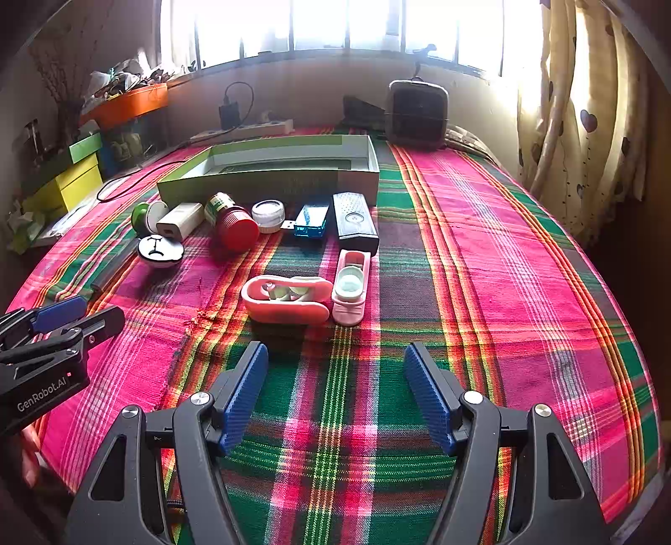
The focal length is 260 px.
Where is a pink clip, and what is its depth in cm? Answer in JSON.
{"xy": [273, 299], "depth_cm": 13.7}
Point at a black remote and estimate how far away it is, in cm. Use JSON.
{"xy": [357, 233], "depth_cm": 16.7}
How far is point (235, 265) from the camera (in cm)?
17.7
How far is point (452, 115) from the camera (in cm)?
51.3
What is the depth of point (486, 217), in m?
0.232
